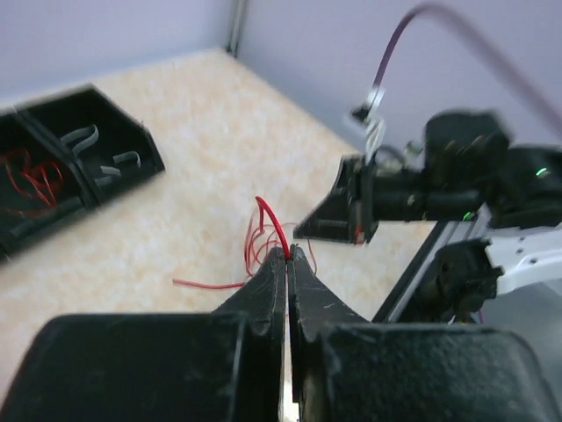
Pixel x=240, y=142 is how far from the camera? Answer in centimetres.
approximately 69.8 cm
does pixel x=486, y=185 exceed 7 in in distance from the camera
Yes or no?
yes
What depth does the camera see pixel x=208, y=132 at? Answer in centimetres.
approximately 69.1 cm
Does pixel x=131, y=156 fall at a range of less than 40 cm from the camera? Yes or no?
no
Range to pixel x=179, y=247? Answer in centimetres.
approximately 51.5 cm
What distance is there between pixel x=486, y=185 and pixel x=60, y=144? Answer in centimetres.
approximately 53.1 cm
